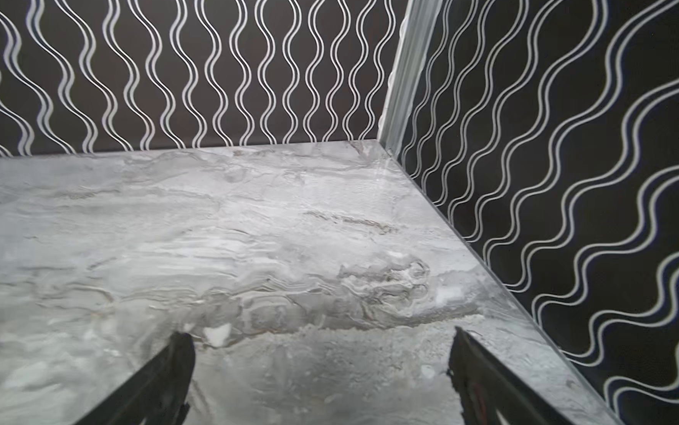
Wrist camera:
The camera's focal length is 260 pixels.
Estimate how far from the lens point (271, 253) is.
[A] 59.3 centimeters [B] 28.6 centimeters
B

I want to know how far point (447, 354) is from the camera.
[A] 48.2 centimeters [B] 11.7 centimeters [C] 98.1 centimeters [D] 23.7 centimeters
D

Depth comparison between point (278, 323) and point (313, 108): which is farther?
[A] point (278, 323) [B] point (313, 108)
B

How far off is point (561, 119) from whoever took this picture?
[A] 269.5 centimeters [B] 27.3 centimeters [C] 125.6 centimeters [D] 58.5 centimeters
B

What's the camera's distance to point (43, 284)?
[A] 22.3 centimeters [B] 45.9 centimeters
A

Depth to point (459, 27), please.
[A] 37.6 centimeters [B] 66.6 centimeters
A

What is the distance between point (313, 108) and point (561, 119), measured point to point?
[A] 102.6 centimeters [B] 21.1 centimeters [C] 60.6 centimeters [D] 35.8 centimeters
D

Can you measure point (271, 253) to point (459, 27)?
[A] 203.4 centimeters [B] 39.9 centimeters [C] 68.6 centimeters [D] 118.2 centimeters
B

